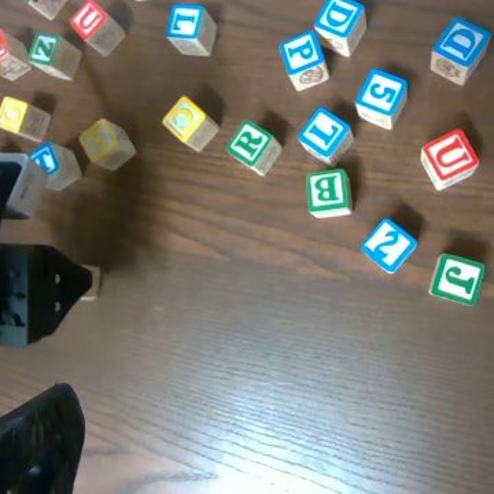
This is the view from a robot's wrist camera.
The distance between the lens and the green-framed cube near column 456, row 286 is 31 centimeters.
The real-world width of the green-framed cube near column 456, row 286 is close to 3 centimeters.
